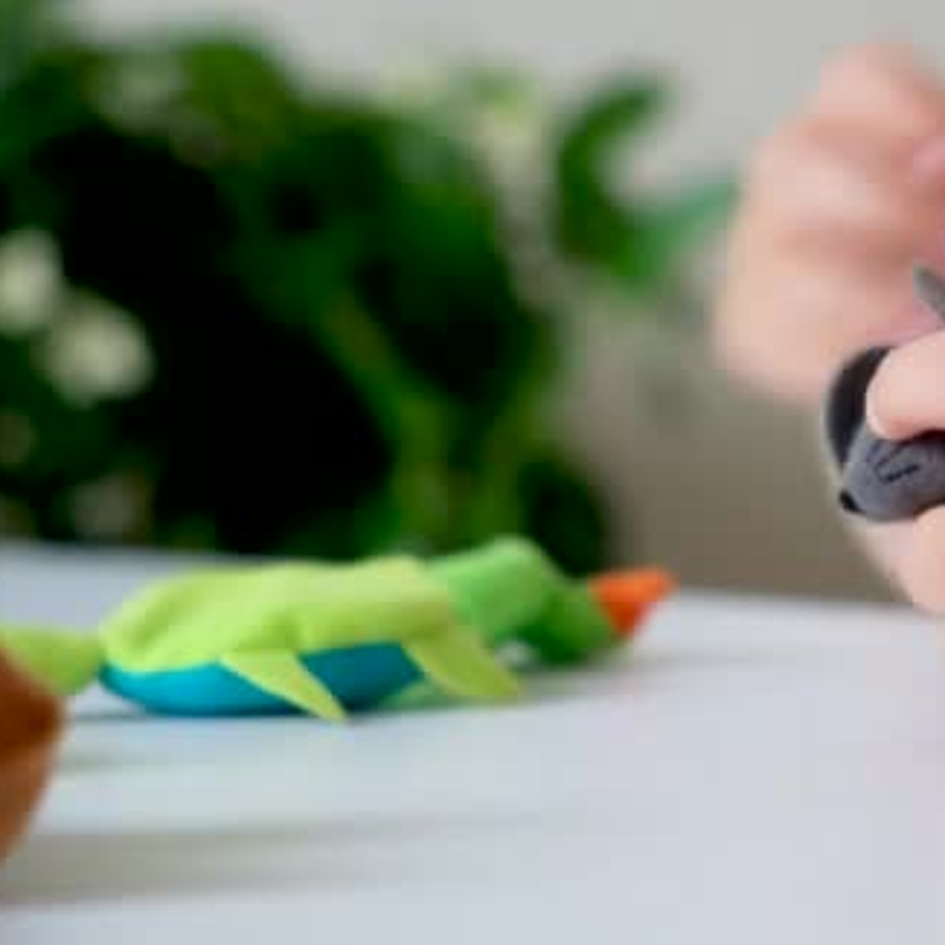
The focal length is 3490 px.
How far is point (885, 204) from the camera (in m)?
0.854
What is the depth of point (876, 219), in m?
0.863
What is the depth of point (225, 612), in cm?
61.2
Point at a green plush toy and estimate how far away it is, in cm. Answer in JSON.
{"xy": [341, 632], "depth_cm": 60.5}
